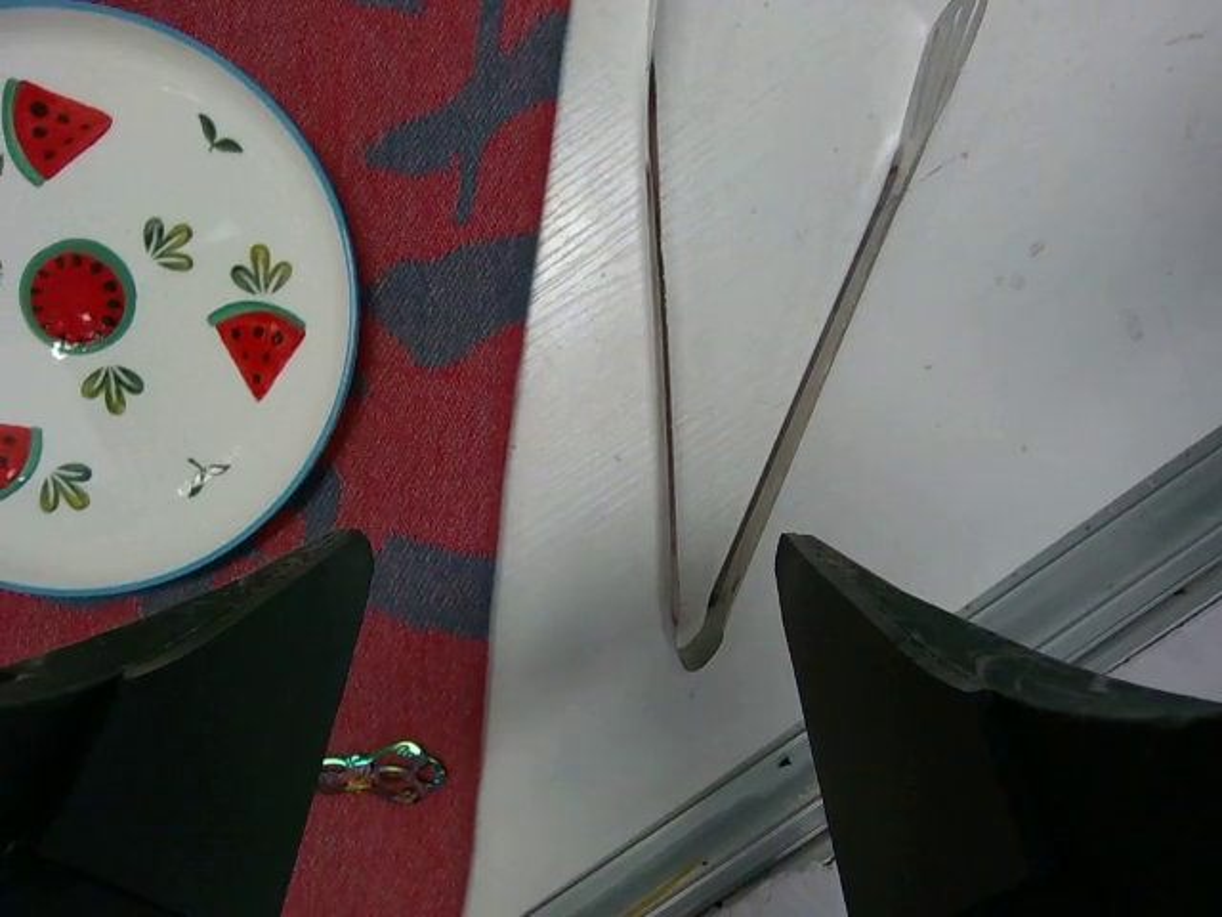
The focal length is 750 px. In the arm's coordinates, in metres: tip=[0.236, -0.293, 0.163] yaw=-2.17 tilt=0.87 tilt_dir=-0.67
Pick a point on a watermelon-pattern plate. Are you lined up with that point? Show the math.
Watermelon-pattern plate: pixel (153, 383)
Where the gripper would land if lowered straight down: (554, 501)
Gap right in the picture ≈ -0.149 m
Gap up in the picture ≈ 0.045 m
Picture right, in the arm's axes = (cos(yaw), sin(yaw)) = (cos(-2.17), sin(-2.17)) = (-0.564, -0.826)
Picture up, in the arm's axes = (-sin(yaw), cos(yaw)) = (0.826, -0.564)
Move = gap right × picture right + gap up × picture up = -0.149 × (-0.564, -0.826) + 0.045 × (0.826, -0.564) = (0.121, 0.098) m
Goal = tip + move = (0.236, -0.293) + (0.121, 0.098) = (0.357, -0.195) m
Length of the move = √(0.121² + 0.098²) = 0.156 m
Lined up (within 0.02 m)? 0.156 ≥ 0.02, so no
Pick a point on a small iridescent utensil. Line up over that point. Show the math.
Small iridescent utensil: pixel (382, 774)
Where the gripper would land if lowered straight down: (554, 501)
Gap right in the picture ≈ -0.067 m
Gap up in the picture ≈ -0.108 m
Picture right, in the arm's axes = (cos(yaw), sin(yaw)) = (cos(-2.17), sin(-2.17)) = (-0.564, -0.826)
Picture up, in the arm's axes = (-sin(yaw), cos(yaw)) = (0.826, -0.564)
Move = gap right × picture right + gap up × picture up = -0.067 × (-0.564, -0.826) + (-0.108) × (0.826, -0.564) = (-0.051, 0.116) m
Goal = tip + move = (0.236, -0.293) + (-0.051, 0.116) = (0.185, -0.177) m
Length of the move = √((-0.051)² + 0.116²) = 0.127 m
Lined up before moving (within 0.02 m)? 0.127 ≥ 0.02, so no
